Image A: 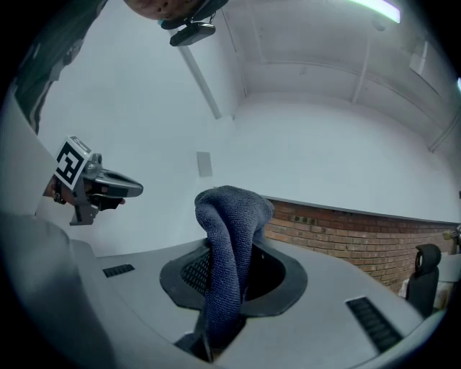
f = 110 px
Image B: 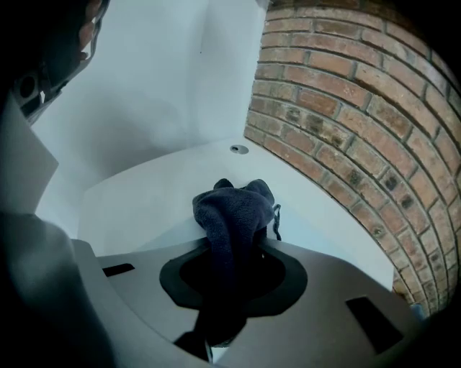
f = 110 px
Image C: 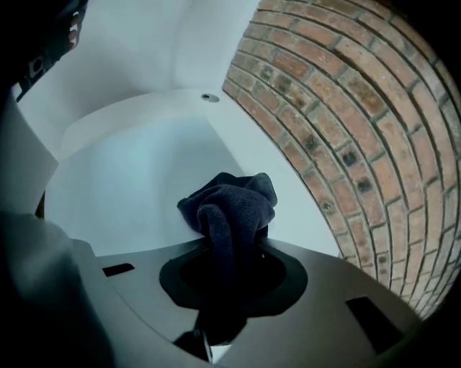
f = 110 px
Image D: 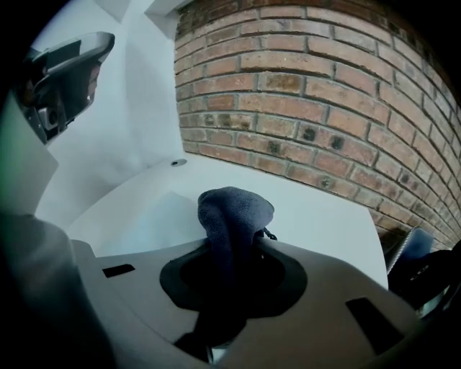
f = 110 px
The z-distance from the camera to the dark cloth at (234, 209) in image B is 95mm.
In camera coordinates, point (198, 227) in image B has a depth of 172mm.
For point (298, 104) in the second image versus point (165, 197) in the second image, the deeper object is point (298, 104) in the second image.
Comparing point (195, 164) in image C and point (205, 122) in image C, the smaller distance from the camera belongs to point (195, 164) in image C.
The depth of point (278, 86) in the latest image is 205mm.
